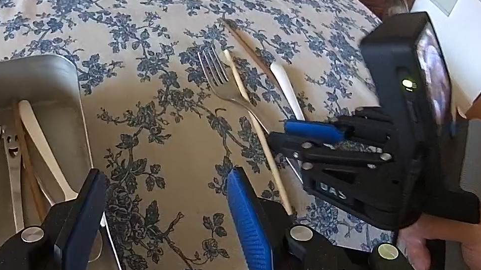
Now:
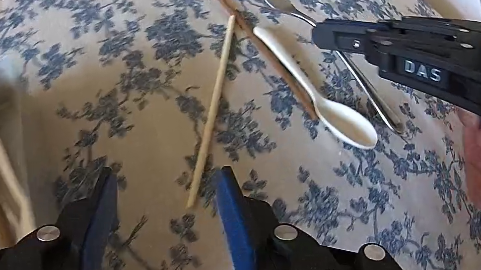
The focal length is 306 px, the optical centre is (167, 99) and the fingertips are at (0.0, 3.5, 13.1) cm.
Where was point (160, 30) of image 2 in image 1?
[192, 57]
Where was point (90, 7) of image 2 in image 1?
[126, 26]
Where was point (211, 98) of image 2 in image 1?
[237, 120]
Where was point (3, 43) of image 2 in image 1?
[41, 45]
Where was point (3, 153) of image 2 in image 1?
[46, 146]
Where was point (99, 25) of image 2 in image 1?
[136, 44]
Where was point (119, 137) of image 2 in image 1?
[158, 144]
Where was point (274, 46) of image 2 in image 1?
[286, 83]
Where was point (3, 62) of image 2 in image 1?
[58, 61]
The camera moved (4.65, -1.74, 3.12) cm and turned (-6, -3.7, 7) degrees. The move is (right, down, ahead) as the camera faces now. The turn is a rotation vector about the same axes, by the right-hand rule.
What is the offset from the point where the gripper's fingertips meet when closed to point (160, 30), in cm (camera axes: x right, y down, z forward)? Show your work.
Match in image 1: (192, 57)
Lens distortion: small
Without the rotation = (192, 57) rotated by (6, 3.7, -7) degrees = (205, 19)
Shift in x = 205 - 160 = 45 px
Pixels from centre = 205 - 167 = 38 px
Depth = (focal length × move right - pixels from centre × move ahead) / shift = (306 × 4.65 - 38 × 3.12) / 45 = (1422.9 - 118.56) / 45 = 1304.34 / 45 = 29.0 cm
Right of the camera = (x - centre x) × depth / focal length = (160 - 167) × 29.0 / 306 = -0.7 cm
Down from the camera = (y - centre y) × depth / focal length = (30 - 99) × 29.0 / 306 = -6.5 cm
From the fingertips = (right, down, depth) - fingertips = (-0.7, -6.5, 29.0) - (0.0, 3.5, 13.1) = (-0.7, -10.0, 15.9) cm
Is that point where the fingertips would close? no
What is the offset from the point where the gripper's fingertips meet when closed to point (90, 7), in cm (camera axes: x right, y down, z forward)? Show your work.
Match in image 1: (126, 26)
Lens distortion: too large to triangulate
Estimated depth ≈ 31.4 cm
Right of the camera ≈ -8.4 cm
Down from the camera ≈ -10.0 cm
From the fingertips = (right, down, depth) - fingertips = (-8.4, -10.0, 31.4) - (0.0, 3.5, 13.1) = (-8.4, -13.5, 18.3) cm
Is that point where the fingertips would close? no
